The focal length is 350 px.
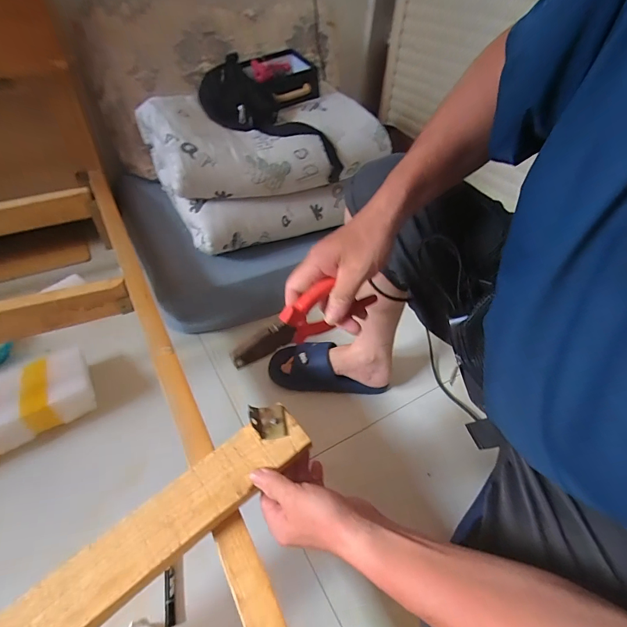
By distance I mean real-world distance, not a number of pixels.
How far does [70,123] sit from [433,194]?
3.247ft

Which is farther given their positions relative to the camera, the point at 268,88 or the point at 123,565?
the point at 268,88

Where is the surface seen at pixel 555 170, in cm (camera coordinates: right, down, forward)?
(18.0, -10.6, 26.5)

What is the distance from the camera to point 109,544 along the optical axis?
0.370 metres

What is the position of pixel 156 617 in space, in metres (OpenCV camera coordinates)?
(-0.241, 0.468, 0.534)

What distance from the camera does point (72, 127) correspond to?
92.7 centimetres

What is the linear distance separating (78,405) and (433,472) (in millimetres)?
733

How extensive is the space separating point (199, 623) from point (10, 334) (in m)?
0.585

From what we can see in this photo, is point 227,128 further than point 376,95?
No

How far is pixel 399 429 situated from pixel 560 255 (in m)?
0.624

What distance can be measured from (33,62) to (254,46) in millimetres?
633

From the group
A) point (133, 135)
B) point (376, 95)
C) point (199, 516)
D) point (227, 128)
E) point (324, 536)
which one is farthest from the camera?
point (376, 95)

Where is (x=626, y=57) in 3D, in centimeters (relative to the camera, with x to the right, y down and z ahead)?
(18.1, -14.8, 20.8)

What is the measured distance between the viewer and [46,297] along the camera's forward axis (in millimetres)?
629

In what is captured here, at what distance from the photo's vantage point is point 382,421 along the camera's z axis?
2.635 ft

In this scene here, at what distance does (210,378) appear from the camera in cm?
88.8

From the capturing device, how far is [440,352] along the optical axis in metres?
0.934

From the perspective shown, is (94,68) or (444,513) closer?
(444,513)

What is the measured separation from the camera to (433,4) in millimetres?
1142

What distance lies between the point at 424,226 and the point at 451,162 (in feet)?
0.237

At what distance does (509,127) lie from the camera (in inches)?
13.17

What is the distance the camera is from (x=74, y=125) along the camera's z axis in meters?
0.929

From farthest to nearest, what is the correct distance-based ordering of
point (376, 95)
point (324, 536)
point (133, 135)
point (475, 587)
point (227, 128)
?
point (376, 95) > point (133, 135) > point (227, 128) > point (324, 536) > point (475, 587)
